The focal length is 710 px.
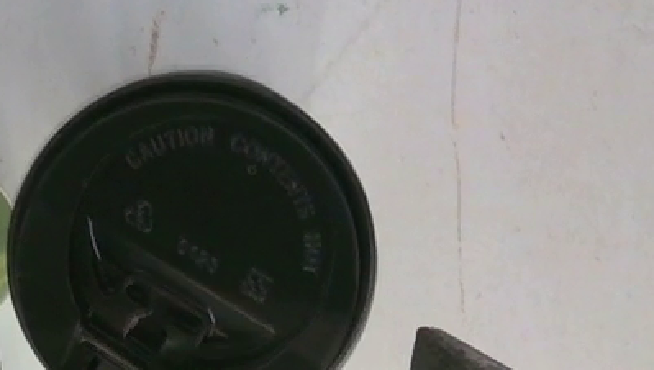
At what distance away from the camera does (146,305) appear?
154mm

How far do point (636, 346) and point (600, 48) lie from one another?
116 millimetres

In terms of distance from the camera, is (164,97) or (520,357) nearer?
(164,97)

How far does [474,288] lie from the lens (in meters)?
0.286

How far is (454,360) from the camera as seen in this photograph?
0.127 metres

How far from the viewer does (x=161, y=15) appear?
0.265 meters

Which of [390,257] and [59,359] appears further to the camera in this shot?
[390,257]

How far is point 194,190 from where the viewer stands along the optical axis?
15.4cm

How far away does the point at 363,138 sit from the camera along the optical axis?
0.277 metres

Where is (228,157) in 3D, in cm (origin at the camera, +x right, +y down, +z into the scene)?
(-2.2, -0.6, 15.4)

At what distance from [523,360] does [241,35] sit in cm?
16.9

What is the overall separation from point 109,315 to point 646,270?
222 millimetres

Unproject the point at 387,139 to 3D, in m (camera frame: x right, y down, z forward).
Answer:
(0.022, -0.017, 0.278)

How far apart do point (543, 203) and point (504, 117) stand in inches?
1.45

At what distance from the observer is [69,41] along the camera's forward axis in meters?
0.262

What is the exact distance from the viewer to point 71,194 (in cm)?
15.0

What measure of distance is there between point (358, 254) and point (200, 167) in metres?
0.040

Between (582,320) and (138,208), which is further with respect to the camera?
(582,320)

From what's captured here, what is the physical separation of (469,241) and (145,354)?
0.162m

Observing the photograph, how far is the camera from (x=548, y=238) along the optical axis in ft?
0.945

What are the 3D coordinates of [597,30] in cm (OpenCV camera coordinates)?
(9.7, -5.6, 28.6)
